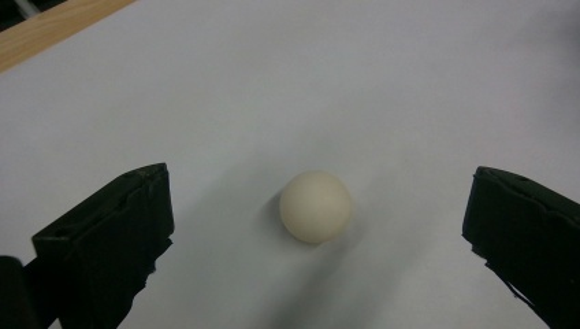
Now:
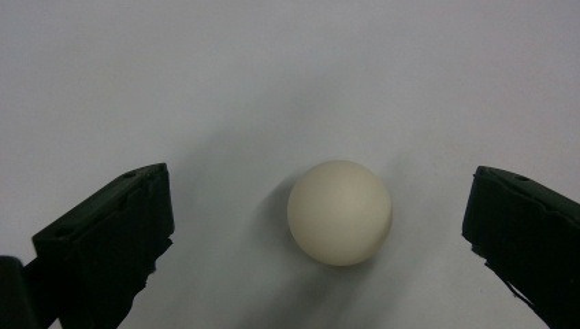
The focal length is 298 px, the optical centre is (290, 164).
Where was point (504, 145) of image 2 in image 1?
[446, 162]
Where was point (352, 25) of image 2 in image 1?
[332, 79]
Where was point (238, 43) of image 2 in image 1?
[249, 95]
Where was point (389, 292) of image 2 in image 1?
[357, 268]
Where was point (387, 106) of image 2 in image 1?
[357, 136]
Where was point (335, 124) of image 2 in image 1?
[319, 149]
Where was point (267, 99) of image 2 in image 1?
[269, 134]
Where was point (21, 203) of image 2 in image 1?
hidden
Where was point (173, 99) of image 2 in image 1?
[202, 135]
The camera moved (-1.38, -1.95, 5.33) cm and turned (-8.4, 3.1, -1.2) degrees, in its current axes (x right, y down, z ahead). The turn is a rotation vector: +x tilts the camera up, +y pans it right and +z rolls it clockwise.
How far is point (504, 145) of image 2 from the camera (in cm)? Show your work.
Same point in image 1: (446, 162)
Lens distortion: small
With the camera's turn undone = (446, 162) rotated by (8.4, -3.1, 1.2) degrees = (428, 122)
Disparity in x = 428 − 504 = -76 px
Pixels from centre = 428 − 290 = 138 px
Depth = (focal length × move right − pixels from centre × move ahead) ÷ disparity = (298 × (-1.38) − 138 × 5.33) ÷ (-76) = (-411.24 − 735.54) ÷ (-76) = -1146.78 ÷ (-76) = 15.1 cm
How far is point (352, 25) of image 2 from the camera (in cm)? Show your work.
Same point in image 1: (332, 79)
Lens distortion: small
With the camera's turn undone = (332, 79) rotated by (8.4, -3.1, 1.2) degrees = (320, 31)
Disparity in x = 320 − 352 = -32 px
Pixels from centre = 320 − 290 = 30 px
Depth = (focal length × move right − pixels from centre × move ahead) ÷ disparity = (298 × (-1.38) − 30 × 5.33) ÷ (-32) = (-411.24 − 159.9) ÷ (-32) = -571.14 ÷ (-32) = 17.8 cm
